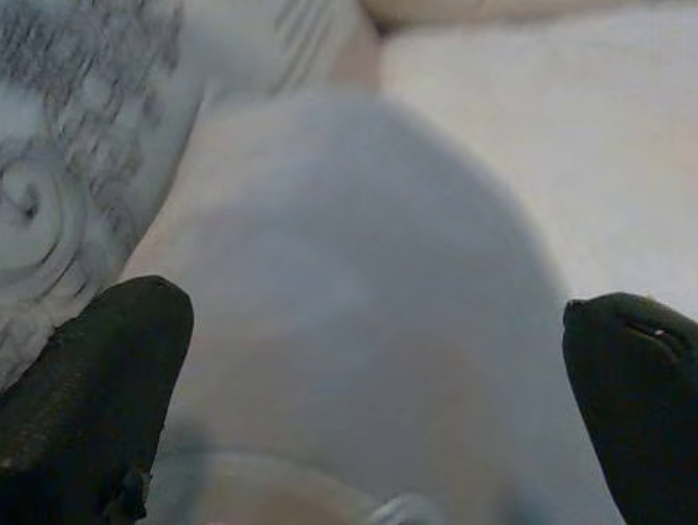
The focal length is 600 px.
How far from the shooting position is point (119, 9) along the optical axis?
0.305 m

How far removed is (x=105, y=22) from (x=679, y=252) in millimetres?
437

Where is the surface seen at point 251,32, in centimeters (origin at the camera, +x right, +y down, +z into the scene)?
(-7.9, -18.6, 48.6)

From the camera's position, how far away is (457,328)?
0.207 m

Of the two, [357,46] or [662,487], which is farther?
[357,46]

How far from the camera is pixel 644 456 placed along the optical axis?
80 mm

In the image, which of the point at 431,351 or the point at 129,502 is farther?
the point at 431,351

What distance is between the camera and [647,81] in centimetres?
75.3

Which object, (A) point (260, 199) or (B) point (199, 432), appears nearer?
(B) point (199, 432)

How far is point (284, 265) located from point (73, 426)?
0.436ft

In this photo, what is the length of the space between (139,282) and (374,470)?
0.090m

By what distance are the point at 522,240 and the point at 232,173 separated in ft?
0.516

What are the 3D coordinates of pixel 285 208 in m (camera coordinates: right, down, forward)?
(-0.023, -0.020, 0.221)

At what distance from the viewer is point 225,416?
15.9cm

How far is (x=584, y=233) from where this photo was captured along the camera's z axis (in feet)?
1.680

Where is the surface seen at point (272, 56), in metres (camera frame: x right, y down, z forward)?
(-0.067, -0.179, 0.523)

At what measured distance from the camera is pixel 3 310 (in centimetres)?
20.3

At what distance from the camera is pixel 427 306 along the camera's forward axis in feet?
0.676

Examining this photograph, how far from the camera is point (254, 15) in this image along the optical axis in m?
0.501

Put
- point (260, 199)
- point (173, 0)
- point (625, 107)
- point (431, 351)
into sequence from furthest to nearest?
point (625, 107)
point (173, 0)
point (260, 199)
point (431, 351)

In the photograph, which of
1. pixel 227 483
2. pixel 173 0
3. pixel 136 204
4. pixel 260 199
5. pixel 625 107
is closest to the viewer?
pixel 227 483

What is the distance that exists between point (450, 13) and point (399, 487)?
0.991 metres

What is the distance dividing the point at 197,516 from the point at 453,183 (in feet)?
0.678
